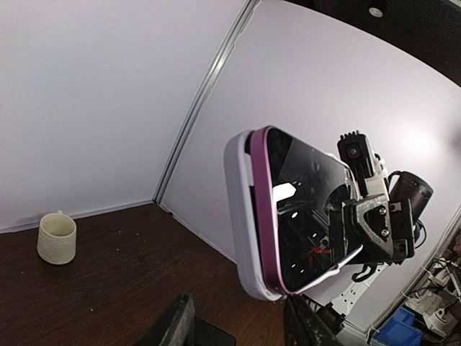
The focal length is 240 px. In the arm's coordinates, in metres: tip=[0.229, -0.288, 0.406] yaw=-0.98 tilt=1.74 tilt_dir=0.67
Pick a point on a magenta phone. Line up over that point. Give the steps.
Magenta phone: at (303, 184)
Spot straight below the gripper: (239, 306)
Error right in the picture: about 0.009 m
Error up in the picture: about 0.033 m
Picture right, in the arm's axes = (cos(yaw), sin(yaw)) = (cos(-0.98), sin(-0.98)) = (0.557, -0.830)
Picture up, in the arm's axes = (-sin(yaw), cos(yaw)) = (0.830, 0.557)
Move = error right * picture right + error up * picture up = 0.009 * (0.557, -0.830) + 0.033 * (0.830, 0.557) = (0.032, 0.011) m
Goal = tip + move = (0.229, -0.288) + (0.032, 0.011) = (0.261, -0.277) m
Distance to move = sqrt(0.032^2 + 0.011^2) = 0.034 m
Lined up before the move (within 0.02 m)? 0.034 >= 0.02, so no
